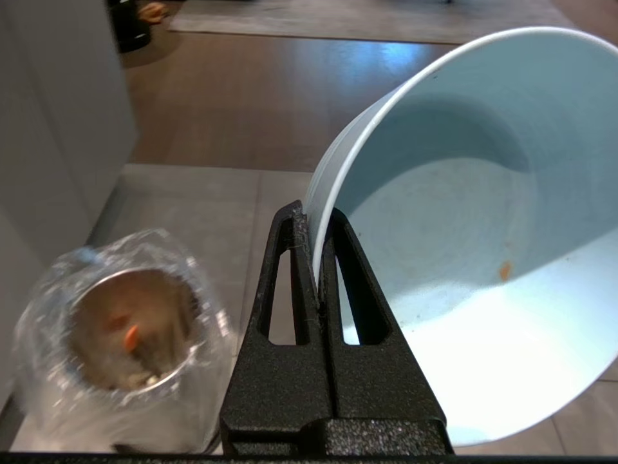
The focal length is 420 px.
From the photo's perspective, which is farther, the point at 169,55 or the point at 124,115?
the point at 169,55

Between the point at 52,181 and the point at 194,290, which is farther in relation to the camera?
the point at 52,181

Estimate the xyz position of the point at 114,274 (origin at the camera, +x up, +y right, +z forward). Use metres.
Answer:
(-0.062, -0.282, 0.584)

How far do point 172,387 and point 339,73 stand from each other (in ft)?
4.689

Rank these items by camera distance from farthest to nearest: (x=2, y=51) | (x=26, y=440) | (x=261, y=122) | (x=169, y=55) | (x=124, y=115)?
(x=169, y=55)
(x=261, y=122)
(x=124, y=115)
(x=26, y=440)
(x=2, y=51)

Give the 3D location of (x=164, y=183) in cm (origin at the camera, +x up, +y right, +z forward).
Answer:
(13.5, -40.5, 114.0)

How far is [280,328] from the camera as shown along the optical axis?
2.816 feet

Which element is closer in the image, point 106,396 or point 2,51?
point 106,396

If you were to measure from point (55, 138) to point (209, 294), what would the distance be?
0.423 m

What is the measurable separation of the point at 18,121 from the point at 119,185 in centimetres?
50.8

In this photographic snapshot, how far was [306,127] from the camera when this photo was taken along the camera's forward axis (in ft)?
4.527

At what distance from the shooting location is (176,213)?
3.493ft

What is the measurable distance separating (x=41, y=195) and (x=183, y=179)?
1.623 feet

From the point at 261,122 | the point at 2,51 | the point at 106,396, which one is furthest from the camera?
the point at 261,122

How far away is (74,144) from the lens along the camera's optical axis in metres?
0.779

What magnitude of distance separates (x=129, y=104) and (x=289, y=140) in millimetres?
494

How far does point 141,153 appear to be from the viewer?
121.7 centimetres

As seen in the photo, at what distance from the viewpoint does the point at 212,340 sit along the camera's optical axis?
1.806ft

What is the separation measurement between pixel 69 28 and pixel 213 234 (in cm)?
52.2

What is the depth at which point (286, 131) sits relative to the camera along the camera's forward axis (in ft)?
4.459

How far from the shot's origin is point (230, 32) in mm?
1804

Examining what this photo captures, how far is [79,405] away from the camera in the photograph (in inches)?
18.48

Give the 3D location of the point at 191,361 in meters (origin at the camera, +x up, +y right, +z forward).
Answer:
(-0.162, -0.149, 0.513)
